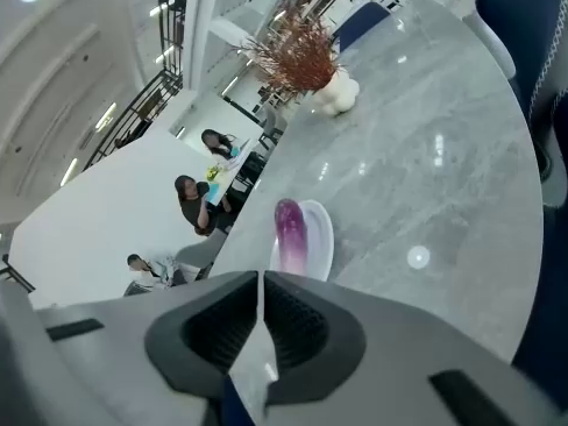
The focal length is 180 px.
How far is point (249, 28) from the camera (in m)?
4.053
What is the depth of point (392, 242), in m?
0.166
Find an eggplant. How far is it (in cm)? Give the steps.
Pixel: (290, 235)
Endpoints: (276, 237), (306, 235)
Span in the image = sqrt((306 - 276)^2 + (237 - 235)^2) = 30 px
Actual span ≈ 4.7 cm
Depth = focal length * actual span / span in the image = 180 * 4.7 / 30 = 28.2 cm
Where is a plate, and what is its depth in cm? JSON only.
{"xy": [317, 235], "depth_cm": 27.4}
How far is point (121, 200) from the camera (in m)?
2.557
